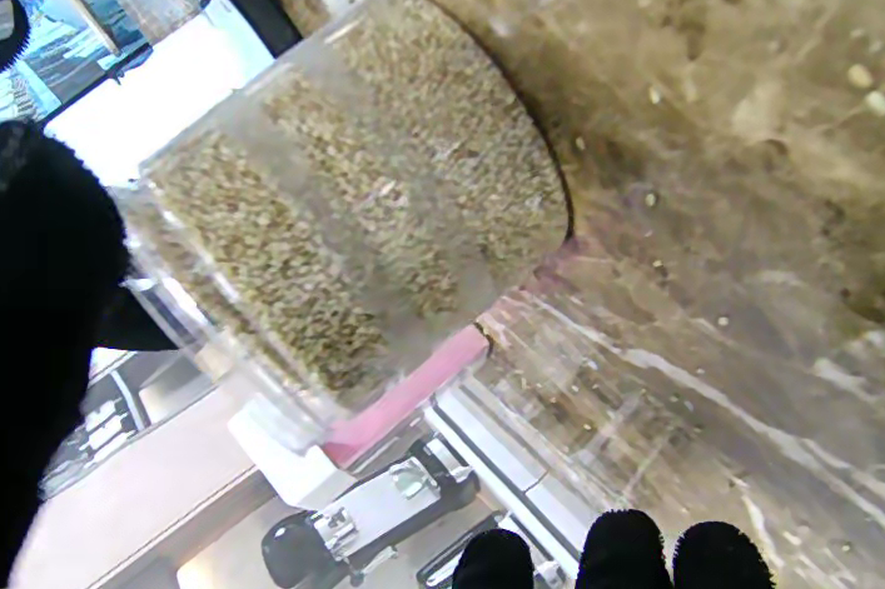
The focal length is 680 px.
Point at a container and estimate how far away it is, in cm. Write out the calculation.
Position in the image: (349, 206)
Opposite edges: (243, 89), (445, 341)
Size in the image = √((445 - 243)² + (341 - 89)²) = 323 px
Real size ≈ 7.0 cm
Depth = focal length · real size / size in the image = 680 · 7.0 / 323 = 14.7 cm
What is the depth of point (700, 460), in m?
0.212
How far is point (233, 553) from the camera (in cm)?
72.5
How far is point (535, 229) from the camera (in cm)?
15.9
